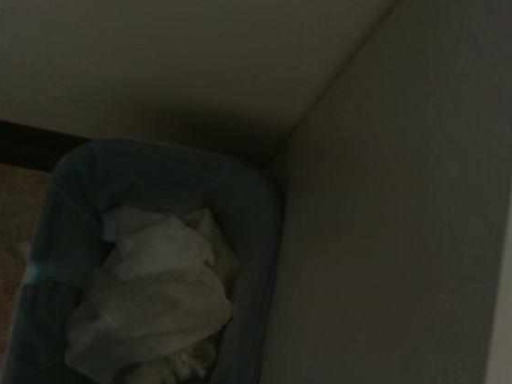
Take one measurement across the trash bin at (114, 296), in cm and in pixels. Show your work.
Real span: about 26.9 cm
Edge pixels: (22, 283), (265, 319)
Span in the image = sqrt((265 - 22)^2 + (319 - 283)^2) = 246 px
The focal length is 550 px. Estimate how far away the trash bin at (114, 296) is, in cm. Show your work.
Depth = focal length * real span / span in the image = 550 * 26.9 / 246 = 60.1 cm
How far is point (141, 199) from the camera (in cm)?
73.2
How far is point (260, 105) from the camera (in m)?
0.640
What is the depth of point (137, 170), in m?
0.659
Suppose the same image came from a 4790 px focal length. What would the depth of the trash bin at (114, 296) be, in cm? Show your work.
Depth = focal length * real span / span in the image = 4790 * 26.9 / 246 = 523.8 cm
